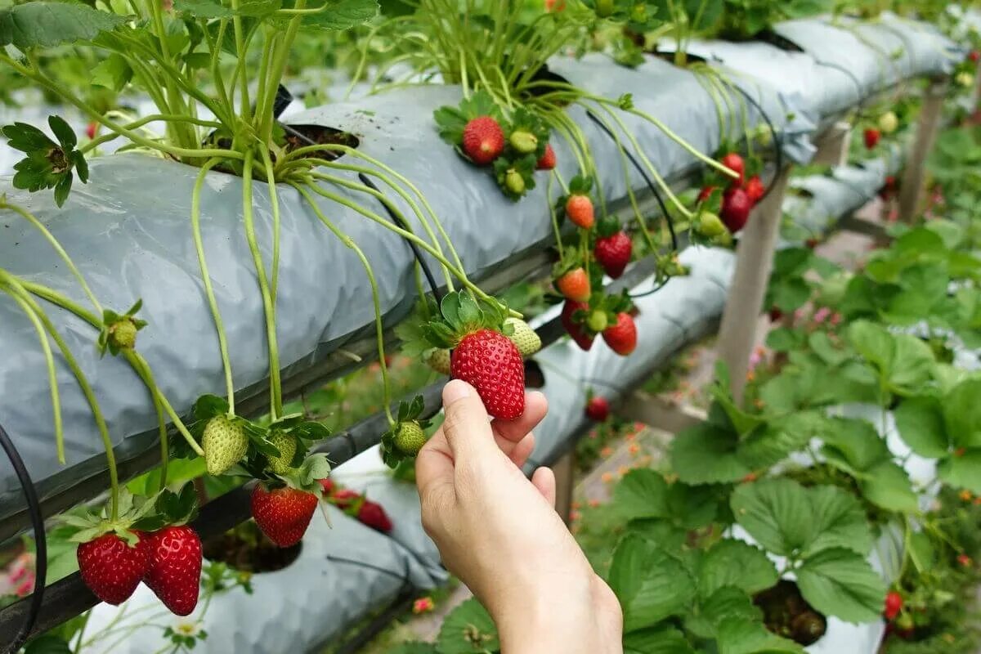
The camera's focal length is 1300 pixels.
<question>Estimate the physical length of the ripe red strawberry located at [175, 568] from the picture.</question>
<answer>Approx. 4.4 cm</answer>
<question>Quick check: the ripe red strawberry located at [175, 568] wider than 6 cm? Return a boolean.</question>
<answer>False</answer>
<question>Determine the physical width of the unripe green strawberry located at [222, 444].</question>
<answer>Approx. 2.3 cm</answer>
